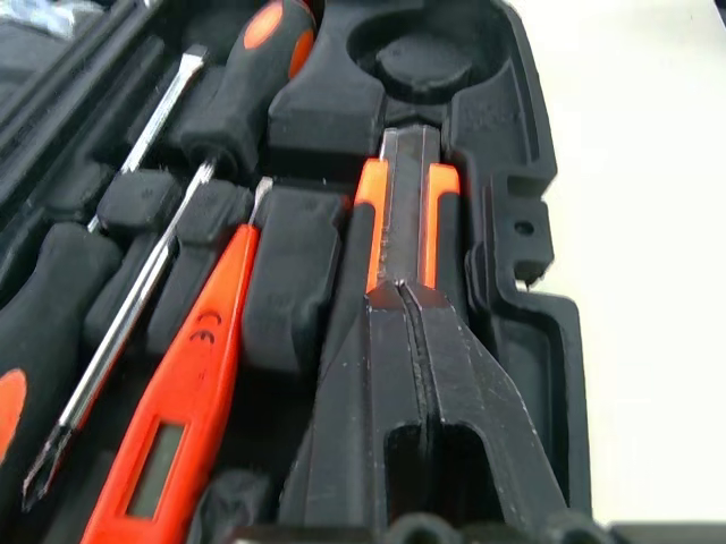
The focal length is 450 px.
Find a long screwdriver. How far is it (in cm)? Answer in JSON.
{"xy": [157, 478], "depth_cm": 8.1}
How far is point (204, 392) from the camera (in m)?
0.090
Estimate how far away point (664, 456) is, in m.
0.104
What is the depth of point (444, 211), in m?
0.118
